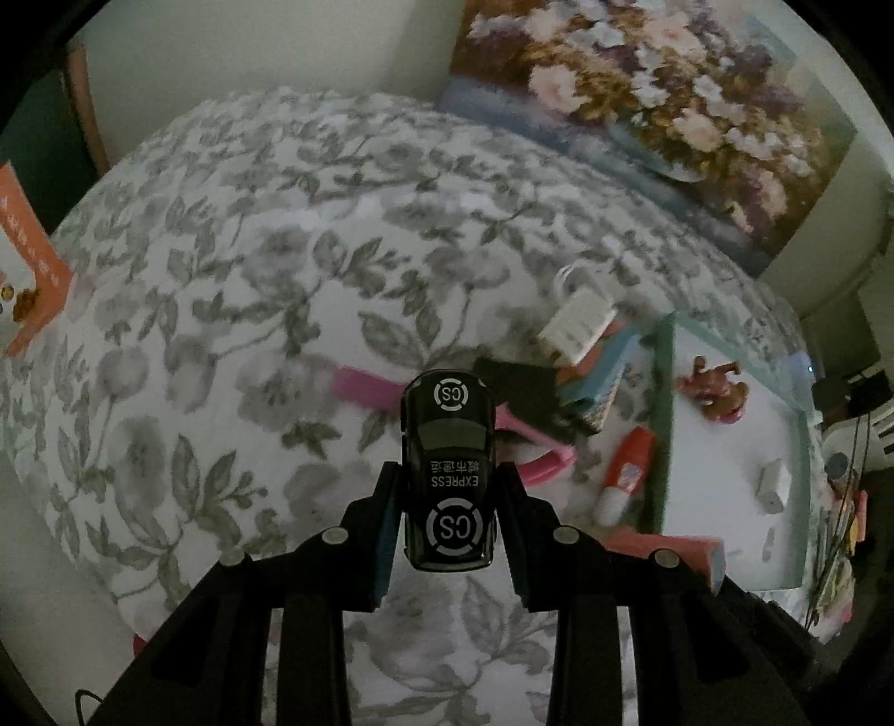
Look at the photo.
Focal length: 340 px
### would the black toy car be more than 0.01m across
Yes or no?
Yes.

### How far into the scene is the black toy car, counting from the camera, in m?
It's about 0.100m away.

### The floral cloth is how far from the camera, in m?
Close to 0.224m.

